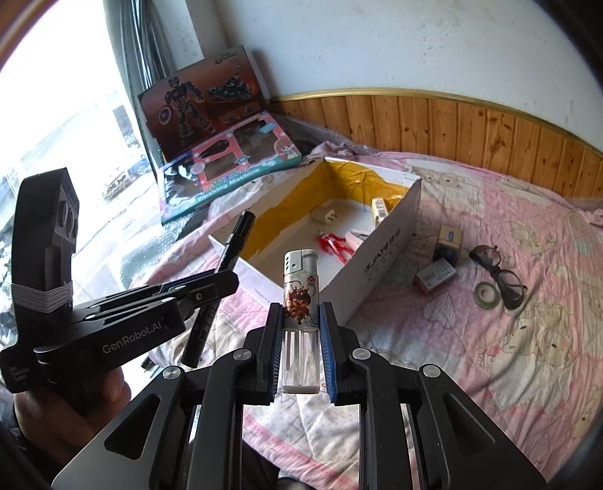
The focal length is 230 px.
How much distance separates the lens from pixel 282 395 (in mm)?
262

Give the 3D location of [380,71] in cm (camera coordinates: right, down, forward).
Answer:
(23.9, -52.5, 52.8)

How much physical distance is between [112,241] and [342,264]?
13.158 feet

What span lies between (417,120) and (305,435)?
78.8 centimetres

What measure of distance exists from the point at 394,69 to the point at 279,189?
0.523 meters

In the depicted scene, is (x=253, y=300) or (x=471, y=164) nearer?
(x=253, y=300)

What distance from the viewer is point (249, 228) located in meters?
0.192

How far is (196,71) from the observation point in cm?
61.5

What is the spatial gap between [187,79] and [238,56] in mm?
208

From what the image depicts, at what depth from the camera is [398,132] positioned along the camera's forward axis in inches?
25.07

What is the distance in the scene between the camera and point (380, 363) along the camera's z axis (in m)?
0.071

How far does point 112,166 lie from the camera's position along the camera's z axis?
3421mm

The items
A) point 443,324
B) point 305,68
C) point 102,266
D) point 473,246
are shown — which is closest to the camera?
point 443,324

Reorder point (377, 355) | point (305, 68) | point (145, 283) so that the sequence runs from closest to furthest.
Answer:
point (377, 355), point (145, 283), point (305, 68)

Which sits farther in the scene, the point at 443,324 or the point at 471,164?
the point at 471,164

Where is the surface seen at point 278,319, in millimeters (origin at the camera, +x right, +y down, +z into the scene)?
(-11, 35, 107)

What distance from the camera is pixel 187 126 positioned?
0.718 m

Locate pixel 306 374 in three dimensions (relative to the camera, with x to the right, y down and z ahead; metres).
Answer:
(0.003, 0.062, 0.099)

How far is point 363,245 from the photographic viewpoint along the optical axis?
0.267 meters

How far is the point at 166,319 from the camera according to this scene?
0.309 feet

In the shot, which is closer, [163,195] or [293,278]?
[293,278]

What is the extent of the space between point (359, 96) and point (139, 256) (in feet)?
2.764

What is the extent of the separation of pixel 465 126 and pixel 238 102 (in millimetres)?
784
